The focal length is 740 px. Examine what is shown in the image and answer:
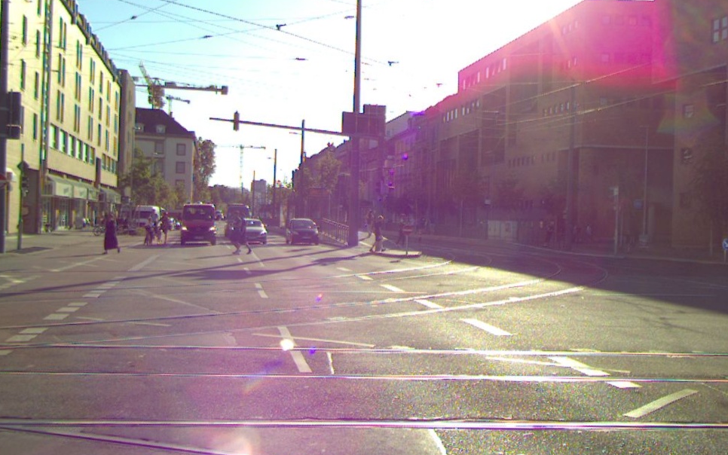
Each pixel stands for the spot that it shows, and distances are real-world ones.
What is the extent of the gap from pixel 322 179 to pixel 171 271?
36.3 meters

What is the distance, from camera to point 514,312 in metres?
12.5

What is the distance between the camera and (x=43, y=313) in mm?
11215

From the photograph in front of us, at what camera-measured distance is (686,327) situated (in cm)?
1120

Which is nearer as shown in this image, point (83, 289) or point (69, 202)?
point (83, 289)

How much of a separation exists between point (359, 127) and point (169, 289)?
21970mm

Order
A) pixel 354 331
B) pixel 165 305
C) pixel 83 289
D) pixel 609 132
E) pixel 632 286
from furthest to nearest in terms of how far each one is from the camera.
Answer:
pixel 609 132 > pixel 632 286 > pixel 83 289 > pixel 165 305 > pixel 354 331

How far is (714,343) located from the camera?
32.2 ft

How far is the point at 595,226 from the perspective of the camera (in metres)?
70.1

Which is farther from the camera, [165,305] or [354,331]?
[165,305]

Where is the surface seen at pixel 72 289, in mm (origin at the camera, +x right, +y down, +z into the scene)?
(-5778, 1179, 14829)

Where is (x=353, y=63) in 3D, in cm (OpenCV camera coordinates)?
(-58, -873, 4091)

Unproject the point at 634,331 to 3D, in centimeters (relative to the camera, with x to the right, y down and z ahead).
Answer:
(388, 144, 1063)

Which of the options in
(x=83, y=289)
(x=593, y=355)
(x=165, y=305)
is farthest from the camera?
(x=83, y=289)

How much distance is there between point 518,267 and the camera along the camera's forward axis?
80.7 feet

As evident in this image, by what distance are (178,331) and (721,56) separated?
53.2 metres

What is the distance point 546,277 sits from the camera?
68.1 feet

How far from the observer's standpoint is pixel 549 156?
72.3 metres

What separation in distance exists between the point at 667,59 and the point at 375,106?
3323cm

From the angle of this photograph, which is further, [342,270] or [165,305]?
[342,270]

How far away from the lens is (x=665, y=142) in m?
66.3

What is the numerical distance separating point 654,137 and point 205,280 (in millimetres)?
58036

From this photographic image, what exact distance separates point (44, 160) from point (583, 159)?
148ft
